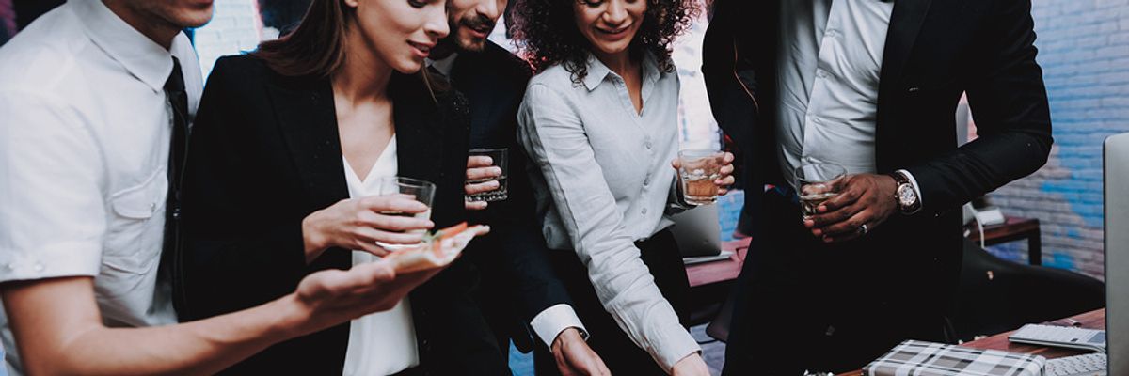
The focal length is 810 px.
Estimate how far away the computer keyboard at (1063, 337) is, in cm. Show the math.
Edge pixels: (1013, 331), (1106, 341)
Actual span ≈ 20.8 cm
Span in pixels = √((1106 - 1013)² + (341 - 331)²) = 94 px
Distance = focal length × actual span / span in pixels = 810 × 20.8 / 94 = 179.2 cm
